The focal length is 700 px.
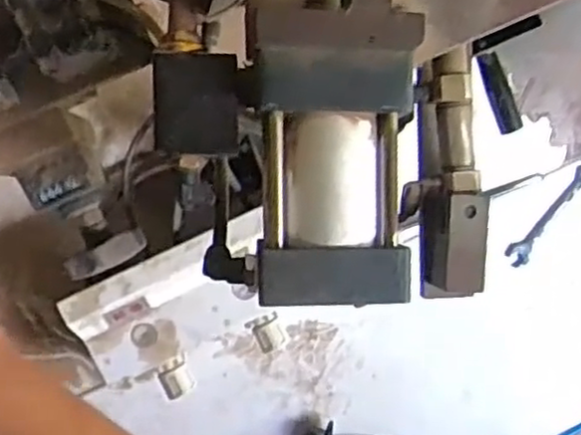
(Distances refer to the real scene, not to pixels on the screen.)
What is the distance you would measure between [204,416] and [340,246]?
450 millimetres

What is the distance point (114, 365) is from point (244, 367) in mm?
144

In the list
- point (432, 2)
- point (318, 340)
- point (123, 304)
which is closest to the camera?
point (432, 2)

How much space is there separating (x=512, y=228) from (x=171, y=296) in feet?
1.180

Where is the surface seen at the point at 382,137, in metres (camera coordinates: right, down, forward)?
(0.045, -0.039, 0.343)

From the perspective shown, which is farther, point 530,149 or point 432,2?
point 530,149

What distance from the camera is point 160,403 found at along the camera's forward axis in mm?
717

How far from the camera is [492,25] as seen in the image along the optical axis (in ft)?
1.335

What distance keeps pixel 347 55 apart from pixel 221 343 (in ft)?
1.504

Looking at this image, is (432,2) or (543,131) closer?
(432,2)

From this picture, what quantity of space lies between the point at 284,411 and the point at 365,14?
1.674 feet

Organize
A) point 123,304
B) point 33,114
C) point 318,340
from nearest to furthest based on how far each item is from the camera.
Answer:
point 33,114 < point 123,304 < point 318,340

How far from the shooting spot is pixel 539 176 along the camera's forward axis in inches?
28.80

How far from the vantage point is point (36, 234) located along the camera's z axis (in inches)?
27.77

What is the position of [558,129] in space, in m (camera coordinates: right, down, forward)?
(0.284, -0.093, 0.732)

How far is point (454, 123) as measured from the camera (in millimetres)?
428

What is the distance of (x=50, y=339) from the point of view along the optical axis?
2.318 ft

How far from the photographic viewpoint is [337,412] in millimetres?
724

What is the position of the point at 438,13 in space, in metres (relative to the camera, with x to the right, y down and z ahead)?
(0.085, -0.116, 0.403)

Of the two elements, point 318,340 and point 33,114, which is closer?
point 33,114

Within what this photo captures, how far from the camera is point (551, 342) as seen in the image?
77.9cm

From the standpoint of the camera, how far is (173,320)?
63.3 cm

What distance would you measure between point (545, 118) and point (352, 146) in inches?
18.31
